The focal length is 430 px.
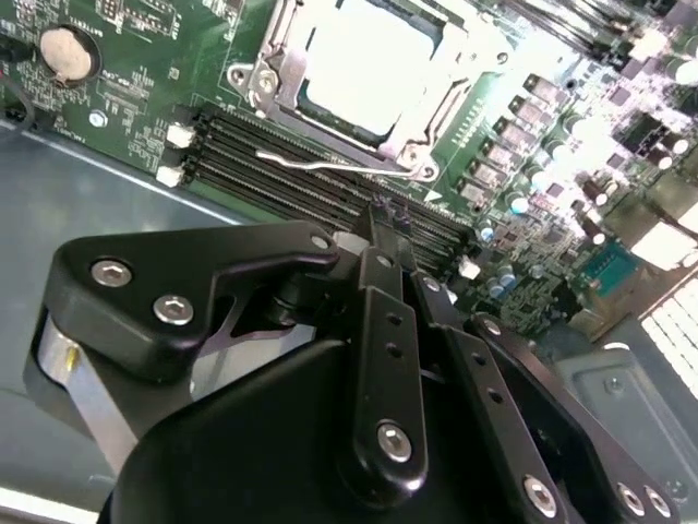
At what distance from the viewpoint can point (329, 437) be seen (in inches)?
2.64

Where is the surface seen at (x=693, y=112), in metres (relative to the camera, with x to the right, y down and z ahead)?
(0.143, -0.061, 0.177)

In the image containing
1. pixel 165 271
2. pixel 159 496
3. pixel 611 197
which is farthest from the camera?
pixel 611 197

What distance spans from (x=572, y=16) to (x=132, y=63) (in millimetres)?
178

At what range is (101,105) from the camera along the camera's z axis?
7.57 inches

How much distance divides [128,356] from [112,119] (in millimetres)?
167

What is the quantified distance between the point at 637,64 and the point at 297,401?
0.172 meters

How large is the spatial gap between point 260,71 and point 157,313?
0.137 m

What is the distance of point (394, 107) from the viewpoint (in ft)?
0.591

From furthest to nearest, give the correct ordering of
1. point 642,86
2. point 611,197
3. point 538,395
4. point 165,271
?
point 611,197
point 642,86
point 538,395
point 165,271

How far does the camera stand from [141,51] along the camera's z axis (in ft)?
0.587

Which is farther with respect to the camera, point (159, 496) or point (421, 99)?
point (421, 99)

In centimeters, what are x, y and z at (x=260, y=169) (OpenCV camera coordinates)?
(-4.1, -4.2, 20.4)

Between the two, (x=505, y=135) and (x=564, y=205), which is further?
(x=564, y=205)

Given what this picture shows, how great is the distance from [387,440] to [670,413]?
6.57 inches

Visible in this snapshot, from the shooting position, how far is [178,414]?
6.2 cm

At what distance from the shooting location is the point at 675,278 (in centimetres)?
19.1

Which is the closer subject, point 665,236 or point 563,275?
point 665,236

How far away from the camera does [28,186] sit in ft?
0.564

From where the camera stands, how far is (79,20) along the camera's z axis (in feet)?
0.569

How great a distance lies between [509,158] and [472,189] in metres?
0.021

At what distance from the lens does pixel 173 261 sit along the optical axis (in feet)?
0.267

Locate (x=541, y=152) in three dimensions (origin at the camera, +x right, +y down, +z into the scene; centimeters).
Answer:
(8.8, -4.9, 19.4)
